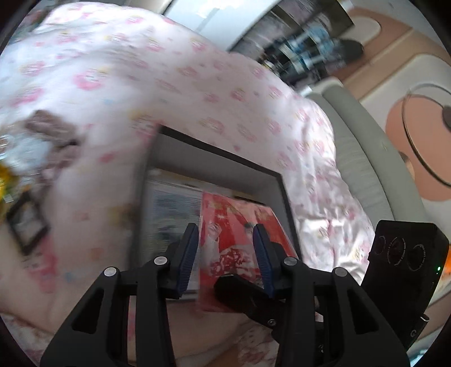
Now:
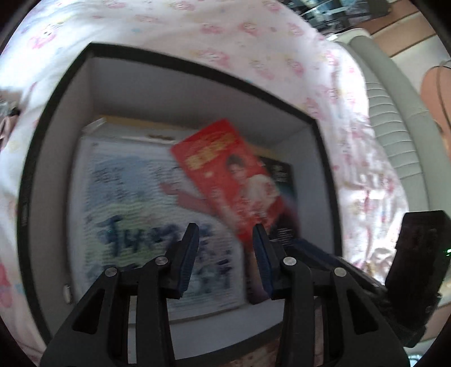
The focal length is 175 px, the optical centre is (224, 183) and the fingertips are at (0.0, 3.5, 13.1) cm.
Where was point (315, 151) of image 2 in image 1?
[281, 197]
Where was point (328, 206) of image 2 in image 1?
[291, 236]
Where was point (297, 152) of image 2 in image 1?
[270, 197]
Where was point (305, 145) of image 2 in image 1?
[275, 192]
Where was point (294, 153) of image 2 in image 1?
[269, 197]
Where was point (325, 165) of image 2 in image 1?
[287, 207]
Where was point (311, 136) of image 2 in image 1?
[279, 186]
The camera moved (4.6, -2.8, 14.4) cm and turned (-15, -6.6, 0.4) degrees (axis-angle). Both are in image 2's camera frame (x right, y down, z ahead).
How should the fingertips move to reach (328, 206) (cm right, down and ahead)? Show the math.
Same point in image 1: (291, 236)
Lens distortion: too large to triangulate
Depth ≈ 18.8 cm
Right of the camera ≈ 12.9 cm
Down from the camera ≈ 2.8 cm
Offset = (right, down, depth) - fingertips = (12.9, 2.8, 18.8) - (0.0, 3.5, 13.1) = (12.9, -0.7, 5.7) cm
Between the fingers? no
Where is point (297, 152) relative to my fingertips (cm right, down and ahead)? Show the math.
Same point in image 1: (270, 197)
Lens distortion: small
Corrected for the turn = (270, 197) rotated by (15, 6.6, -0.4) degrees = (293, 150)
Disparity in x = 293 - 297 = -4 px, too small to triangulate
Depth ≈ 23.7 cm
Right of the camera ≈ 10.7 cm
Down from the camera ≈ -4.6 cm
Offset = (right, down, depth) - fingertips = (10.7, -4.6, 23.7) - (0.0, 3.5, 13.1) = (10.7, -8.1, 10.6) cm
Between the fingers? no
